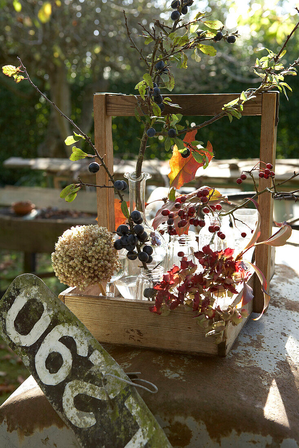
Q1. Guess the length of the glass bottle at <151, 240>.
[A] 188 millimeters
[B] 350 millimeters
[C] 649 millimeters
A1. [A] 188 millimeters

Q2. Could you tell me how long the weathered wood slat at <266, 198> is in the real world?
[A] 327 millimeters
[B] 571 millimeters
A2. [A] 327 millimeters

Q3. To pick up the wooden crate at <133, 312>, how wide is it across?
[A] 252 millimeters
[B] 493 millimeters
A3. [A] 252 millimeters

